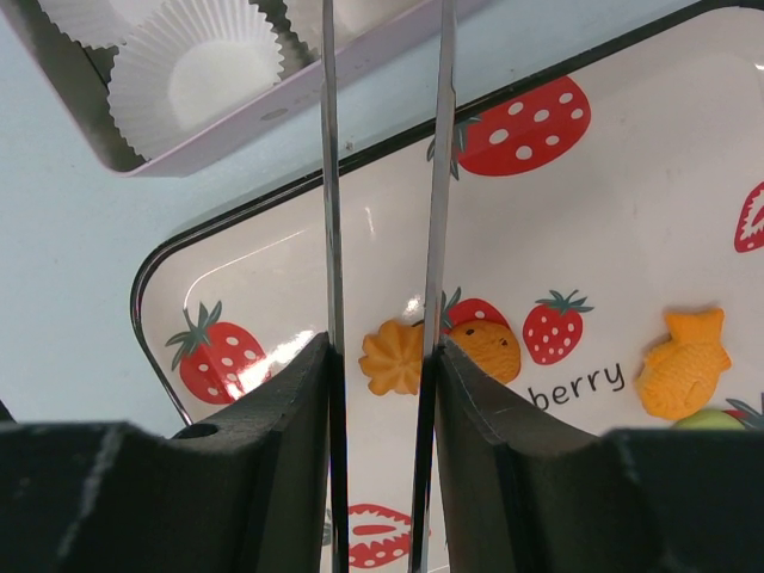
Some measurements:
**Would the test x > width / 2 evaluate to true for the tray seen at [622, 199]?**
yes

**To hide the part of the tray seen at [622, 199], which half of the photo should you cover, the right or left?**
right

